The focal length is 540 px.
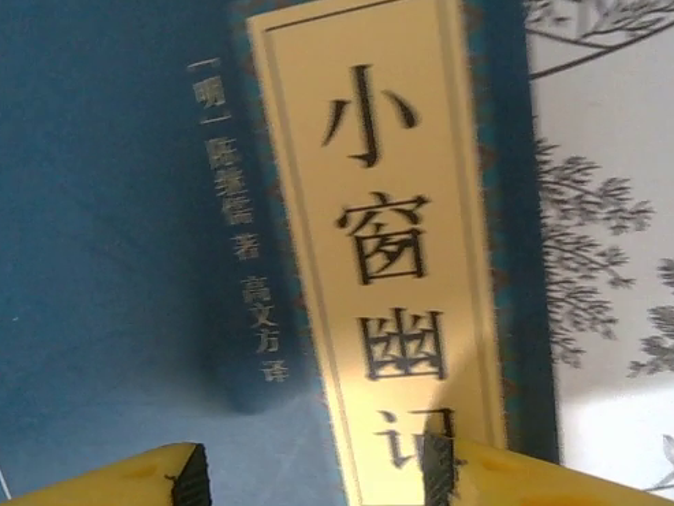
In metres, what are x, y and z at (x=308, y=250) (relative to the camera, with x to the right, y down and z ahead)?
(-0.005, 0.000, 0.098)

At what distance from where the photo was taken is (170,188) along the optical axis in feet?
0.33

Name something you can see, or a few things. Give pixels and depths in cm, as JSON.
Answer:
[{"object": "yellow title label", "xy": [376, 235], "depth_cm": 9.6}]

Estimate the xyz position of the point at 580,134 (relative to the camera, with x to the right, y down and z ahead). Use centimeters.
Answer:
(4.0, -2.0, 9.0)

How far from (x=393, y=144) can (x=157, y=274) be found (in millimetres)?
52

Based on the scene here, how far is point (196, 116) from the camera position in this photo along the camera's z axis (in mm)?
95

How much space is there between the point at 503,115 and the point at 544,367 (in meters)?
0.05

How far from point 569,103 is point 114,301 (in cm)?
9.2

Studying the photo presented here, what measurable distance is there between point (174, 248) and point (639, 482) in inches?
4.02

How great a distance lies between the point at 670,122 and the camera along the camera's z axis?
8.8cm

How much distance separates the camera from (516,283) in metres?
0.10

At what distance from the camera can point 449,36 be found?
8.6cm

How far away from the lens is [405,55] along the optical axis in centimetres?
8.8

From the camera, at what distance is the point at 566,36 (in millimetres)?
86

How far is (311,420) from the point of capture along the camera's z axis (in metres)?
0.11

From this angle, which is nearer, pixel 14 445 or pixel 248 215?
pixel 248 215

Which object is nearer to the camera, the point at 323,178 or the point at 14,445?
the point at 323,178
